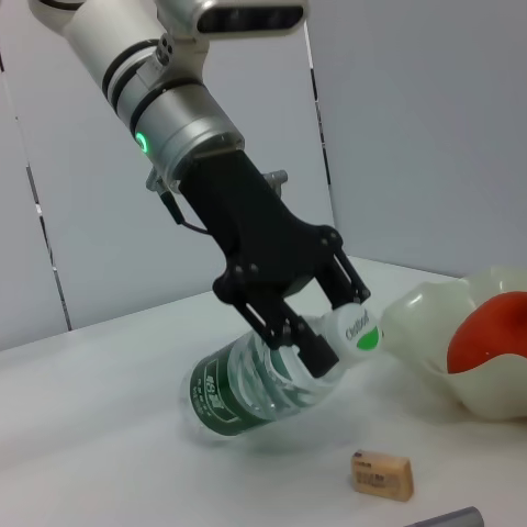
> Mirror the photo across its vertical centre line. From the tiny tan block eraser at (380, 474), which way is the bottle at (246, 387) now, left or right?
right
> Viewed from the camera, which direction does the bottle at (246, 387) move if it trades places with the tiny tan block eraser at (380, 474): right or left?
right
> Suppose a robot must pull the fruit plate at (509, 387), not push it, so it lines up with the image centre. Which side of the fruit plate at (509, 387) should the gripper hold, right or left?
left
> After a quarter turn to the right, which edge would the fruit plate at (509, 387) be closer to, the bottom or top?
bottom
